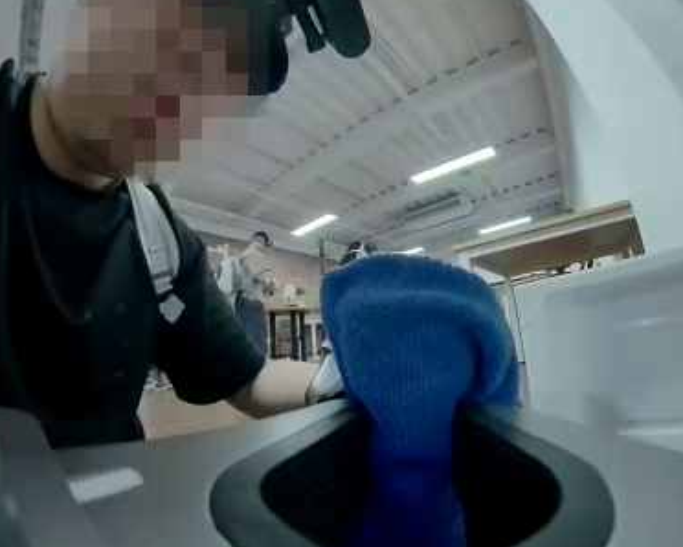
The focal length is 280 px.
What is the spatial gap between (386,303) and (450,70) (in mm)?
3496

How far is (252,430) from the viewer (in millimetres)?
80

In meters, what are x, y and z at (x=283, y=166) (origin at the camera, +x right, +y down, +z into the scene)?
(-0.956, -1.674, 4.348)

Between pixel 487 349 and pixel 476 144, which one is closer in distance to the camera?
pixel 487 349

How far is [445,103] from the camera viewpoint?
2.722 metres

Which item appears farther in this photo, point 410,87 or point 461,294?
point 410,87

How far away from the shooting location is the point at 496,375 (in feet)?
0.286

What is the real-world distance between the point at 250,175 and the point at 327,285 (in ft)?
16.255

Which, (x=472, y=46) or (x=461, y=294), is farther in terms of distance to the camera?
(x=472, y=46)

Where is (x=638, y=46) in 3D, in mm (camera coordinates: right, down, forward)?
(479, -407, 218)

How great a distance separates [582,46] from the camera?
1.535 feet

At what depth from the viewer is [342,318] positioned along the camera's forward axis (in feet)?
0.330

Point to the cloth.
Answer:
[406,430]

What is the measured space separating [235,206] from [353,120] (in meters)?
2.951

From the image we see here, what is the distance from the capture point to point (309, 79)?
276.4 cm

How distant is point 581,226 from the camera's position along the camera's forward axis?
0.949 m

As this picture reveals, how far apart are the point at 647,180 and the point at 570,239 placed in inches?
31.69

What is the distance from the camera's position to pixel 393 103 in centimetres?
306.7
